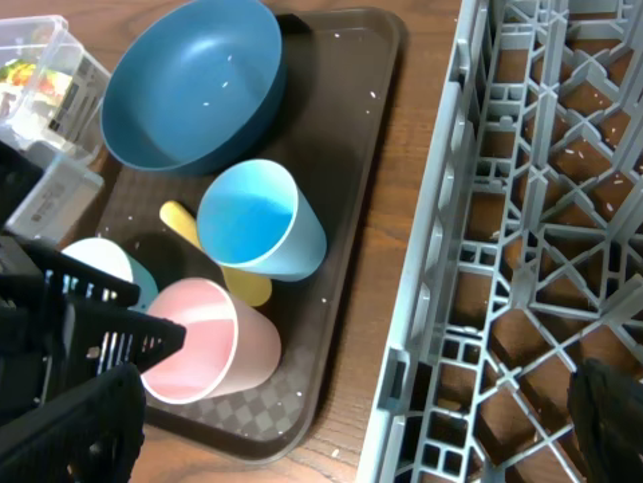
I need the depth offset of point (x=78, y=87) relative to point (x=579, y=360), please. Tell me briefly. By about 20.4 centimetres.
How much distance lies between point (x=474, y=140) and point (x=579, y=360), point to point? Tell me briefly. Close to 16.4 centimetres.
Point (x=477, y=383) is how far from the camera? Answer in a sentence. I'd say 26.8 centimetres.
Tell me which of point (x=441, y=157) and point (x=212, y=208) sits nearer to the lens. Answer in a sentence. Point (x=441, y=157) is closer.
